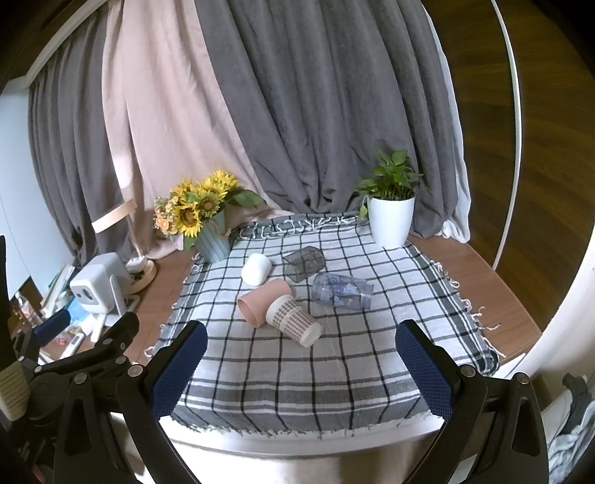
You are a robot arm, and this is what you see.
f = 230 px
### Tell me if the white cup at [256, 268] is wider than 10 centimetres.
no

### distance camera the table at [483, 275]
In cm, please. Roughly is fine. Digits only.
47

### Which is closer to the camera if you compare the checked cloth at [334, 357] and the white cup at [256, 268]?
checked cloth

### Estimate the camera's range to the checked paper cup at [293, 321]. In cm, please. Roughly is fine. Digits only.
40

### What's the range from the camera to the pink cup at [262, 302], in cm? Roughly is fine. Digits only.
44

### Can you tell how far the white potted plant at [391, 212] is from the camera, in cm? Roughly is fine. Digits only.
56

